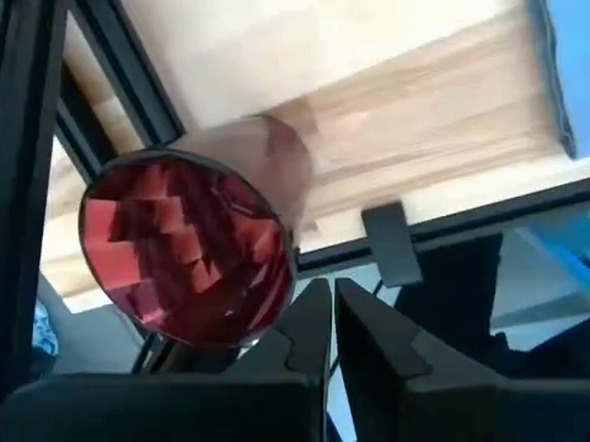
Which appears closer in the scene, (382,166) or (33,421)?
(33,421)

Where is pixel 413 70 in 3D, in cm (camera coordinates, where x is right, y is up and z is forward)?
(6.7, 8.6, 22.9)

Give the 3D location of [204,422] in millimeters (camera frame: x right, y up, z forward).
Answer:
(-8, -18, 35)

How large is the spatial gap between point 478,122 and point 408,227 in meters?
0.08

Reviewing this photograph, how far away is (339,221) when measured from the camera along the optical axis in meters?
0.28

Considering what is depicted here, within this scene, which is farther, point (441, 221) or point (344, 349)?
point (441, 221)

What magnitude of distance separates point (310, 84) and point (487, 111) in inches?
4.08

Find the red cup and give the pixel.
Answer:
(188,251)

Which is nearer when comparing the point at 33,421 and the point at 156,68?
the point at 33,421

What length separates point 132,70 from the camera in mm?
258

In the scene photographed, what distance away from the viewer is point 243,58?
9.69 inches

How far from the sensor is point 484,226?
252 millimetres

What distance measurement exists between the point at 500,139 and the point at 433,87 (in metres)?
0.05

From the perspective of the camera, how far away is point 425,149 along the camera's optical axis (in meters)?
0.25

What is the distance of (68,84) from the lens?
0.27 m

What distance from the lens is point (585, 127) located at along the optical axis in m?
0.21

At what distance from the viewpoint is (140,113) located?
0.27 m

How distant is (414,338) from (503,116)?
0.668 feet
